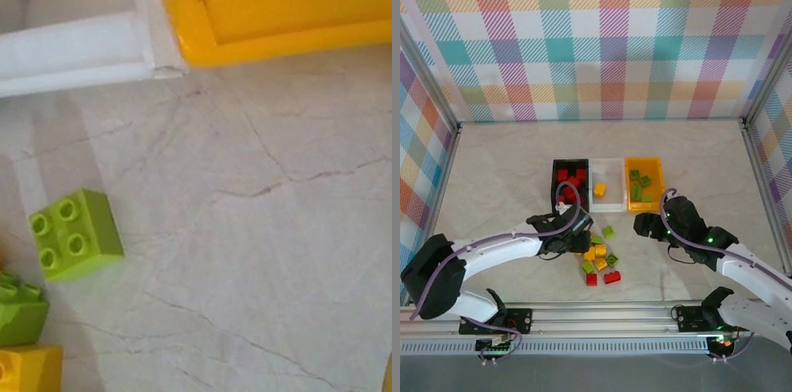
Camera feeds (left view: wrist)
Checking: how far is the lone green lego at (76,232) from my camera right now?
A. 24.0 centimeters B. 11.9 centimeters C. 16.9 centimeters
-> A
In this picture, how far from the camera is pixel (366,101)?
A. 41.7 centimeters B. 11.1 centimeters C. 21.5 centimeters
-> C
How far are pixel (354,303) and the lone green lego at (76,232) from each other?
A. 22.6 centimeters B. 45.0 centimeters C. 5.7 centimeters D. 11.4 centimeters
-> D
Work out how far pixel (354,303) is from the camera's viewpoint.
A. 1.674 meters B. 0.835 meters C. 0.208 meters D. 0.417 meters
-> C
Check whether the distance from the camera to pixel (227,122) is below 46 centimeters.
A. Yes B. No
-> A
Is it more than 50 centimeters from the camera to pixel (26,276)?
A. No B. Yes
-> A
